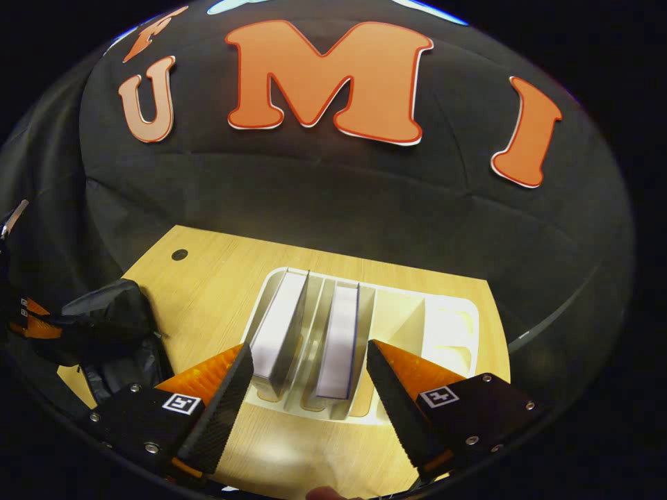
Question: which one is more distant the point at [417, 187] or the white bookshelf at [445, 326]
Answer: the point at [417, 187]

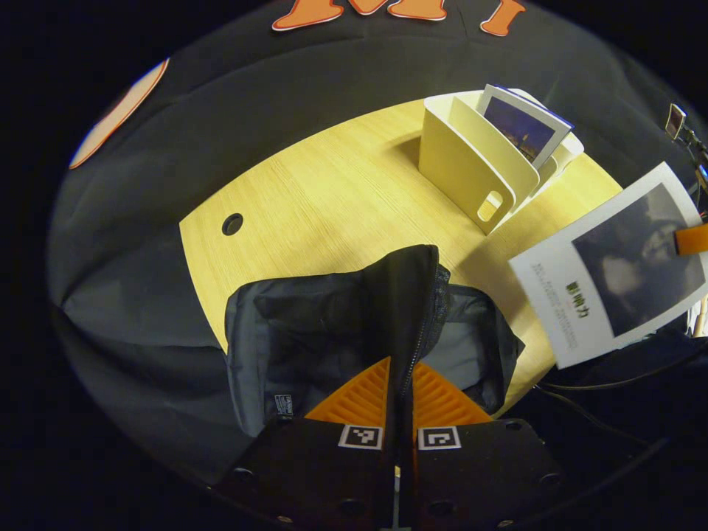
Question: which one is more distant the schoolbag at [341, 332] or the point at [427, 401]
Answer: the schoolbag at [341, 332]

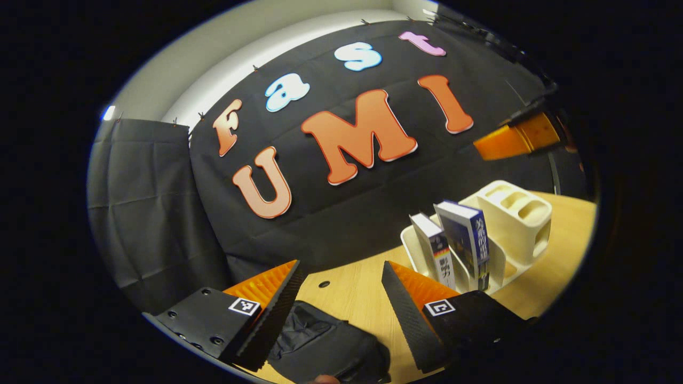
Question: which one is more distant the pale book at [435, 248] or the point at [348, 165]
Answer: the point at [348, 165]

